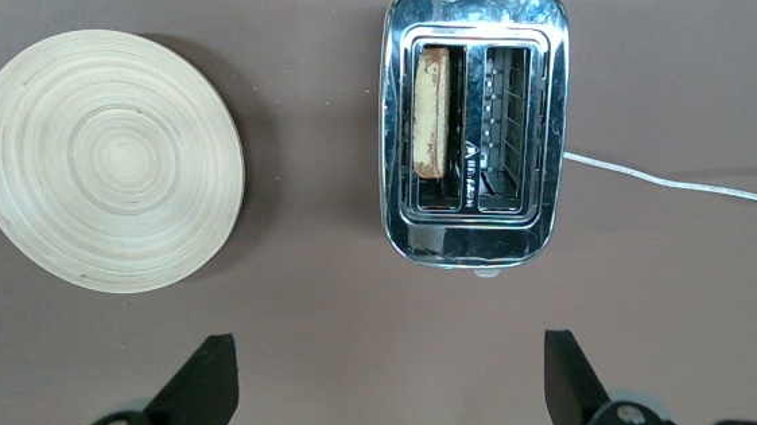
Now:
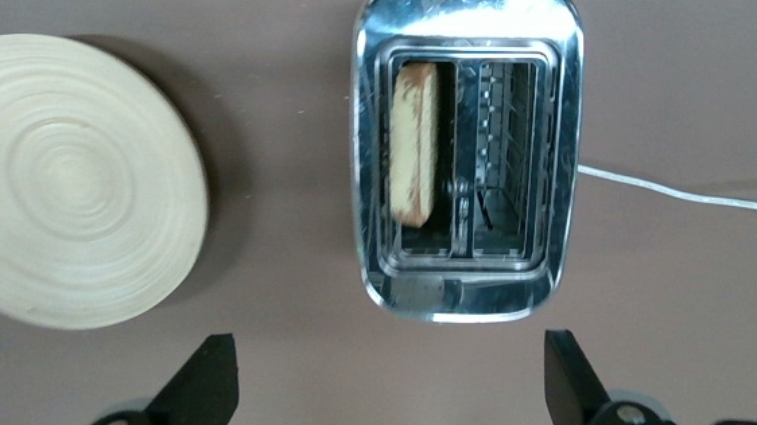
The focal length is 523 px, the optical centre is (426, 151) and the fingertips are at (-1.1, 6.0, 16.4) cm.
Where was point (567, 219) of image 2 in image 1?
[557, 179]
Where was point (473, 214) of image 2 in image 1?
[478, 180]
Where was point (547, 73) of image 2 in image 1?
[539, 56]
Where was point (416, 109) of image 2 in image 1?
[435, 80]
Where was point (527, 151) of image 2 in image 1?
[523, 123]
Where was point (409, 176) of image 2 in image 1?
[429, 133]
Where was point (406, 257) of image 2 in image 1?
[422, 211]
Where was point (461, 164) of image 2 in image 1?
[469, 131]
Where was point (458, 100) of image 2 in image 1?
[468, 76]
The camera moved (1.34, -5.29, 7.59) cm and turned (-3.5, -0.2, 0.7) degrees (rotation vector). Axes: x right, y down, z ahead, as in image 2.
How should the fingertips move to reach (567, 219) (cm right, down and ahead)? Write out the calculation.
In image 1: (557, 179)
Lens distortion: small
Without the rotation = (557, 179) rotated by (3.5, 0.2, -0.7) degrees = (559, 145)
Shift in y = 145 - 219 = -74 px
Pixels from centre = 145 - 151 = -6 px
Depth = (focal length * move down - pixels from centre * move ahead) / shift = (523 * (-5.29) - (-6) * 7.59) / (-74) = (-2766.67 - (-45.54)) / (-74) = -2721.13 / (-74) = 36.8 cm
Right of the camera = (x - centre x) * depth / focal length = (567 - 426) * 36.8 / 523 = 9.9 cm
Down from the camera = (y - centre y) * depth / focal length = (219 - 151) * 36.8 / 523 = 4.8 cm
Offset = (right, down, depth) - fingertips = (9.9, 4.8, 36.8) - (-1.1, 6.0, 16.4) = (11.0, -1.2, 20.4) cm
Would closing now pinch that exact spot? no
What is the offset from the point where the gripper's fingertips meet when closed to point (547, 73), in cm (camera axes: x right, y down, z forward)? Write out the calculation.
In image 1: (539, 56)
Lens distortion: small
Without the rotation = (539, 56) rotated by (3.5, 0.2, -0.7) degrees = (541, 21)
Shift in y = 21 - 73 = -52 px
Pixels from centre = 21 - 151 = -130 px
Depth = (focal length * move down - pixels from centre * move ahead) / shift = (523 * (-5.29) - (-130) * 7.59) / (-52) = (-2766.67 - (-986.7)) / (-52) = -1779.97 / (-52) = 34.2 cm
Right of the camera = (x - centre x) * depth / focal length = (547 - 426) * 34.2 / 523 = 7.9 cm
Down from the camera = (y - centre y) * depth / focal length = (73 - 151) * 34.2 / 523 = -5.1 cm
Offset = (right, down, depth) - fingertips = (7.9, -5.1, 34.2) - (-1.1, 6.0, 16.4) = (9.0, -11.1, 17.8) cm
Would closing now pinch that exact spot? no
